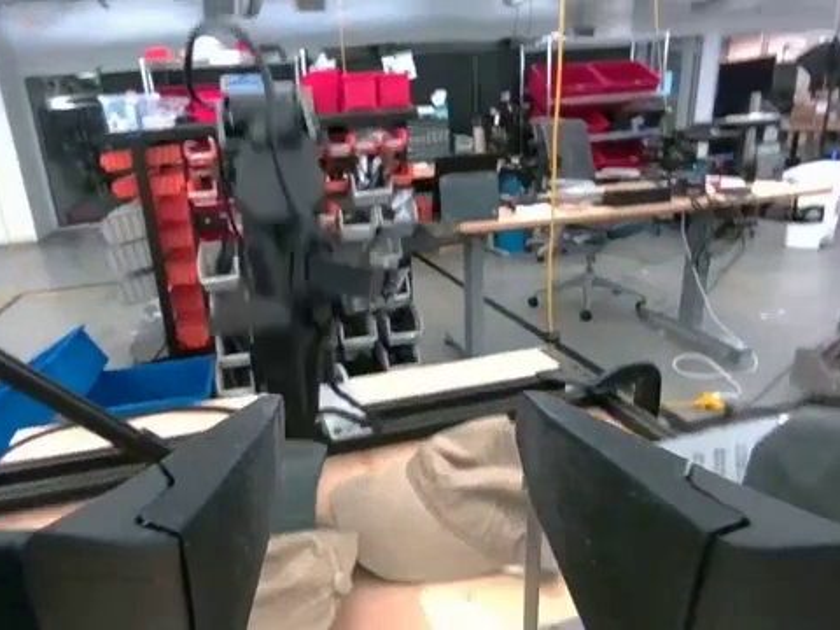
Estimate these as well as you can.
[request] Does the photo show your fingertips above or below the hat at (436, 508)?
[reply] Above
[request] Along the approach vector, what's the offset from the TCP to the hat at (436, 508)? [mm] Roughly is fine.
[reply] Approximately 305 mm
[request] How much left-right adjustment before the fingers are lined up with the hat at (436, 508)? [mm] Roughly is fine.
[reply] Right 68 mm
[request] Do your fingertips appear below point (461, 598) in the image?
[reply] No
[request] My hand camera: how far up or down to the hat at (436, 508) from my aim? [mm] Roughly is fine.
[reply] Down 267 mm
